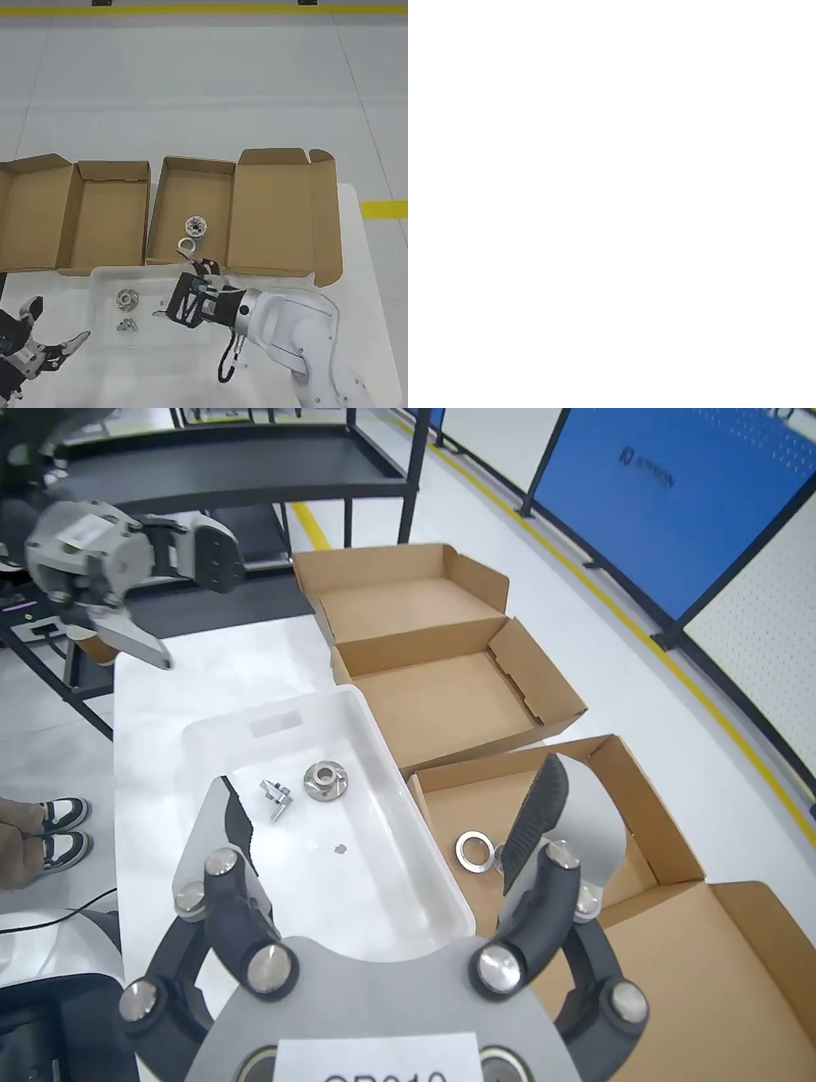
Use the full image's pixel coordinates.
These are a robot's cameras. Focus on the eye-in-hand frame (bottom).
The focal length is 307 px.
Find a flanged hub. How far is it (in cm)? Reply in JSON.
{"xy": [325, 780], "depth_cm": 38.8}
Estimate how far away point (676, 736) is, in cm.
133.1
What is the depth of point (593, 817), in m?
0.079
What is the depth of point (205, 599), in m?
0.795
